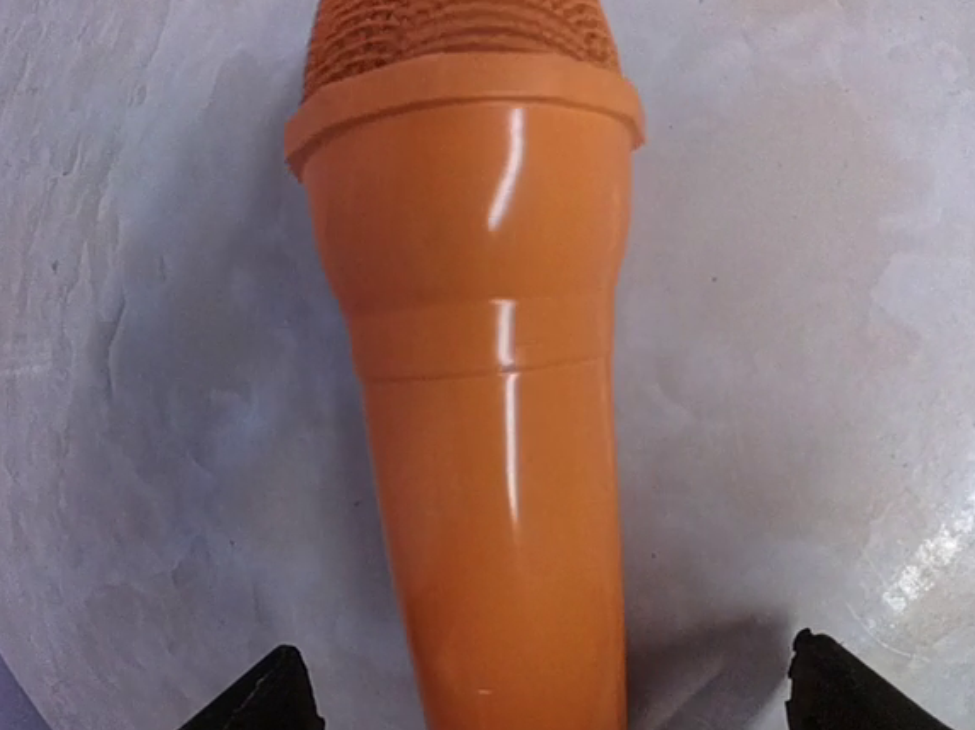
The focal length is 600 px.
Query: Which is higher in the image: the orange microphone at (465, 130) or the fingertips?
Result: the orange microphone at (465, 130)
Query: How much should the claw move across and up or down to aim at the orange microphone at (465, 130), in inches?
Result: 0.4 in left, 3.3 in up
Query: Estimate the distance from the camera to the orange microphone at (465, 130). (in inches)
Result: 2.4 in
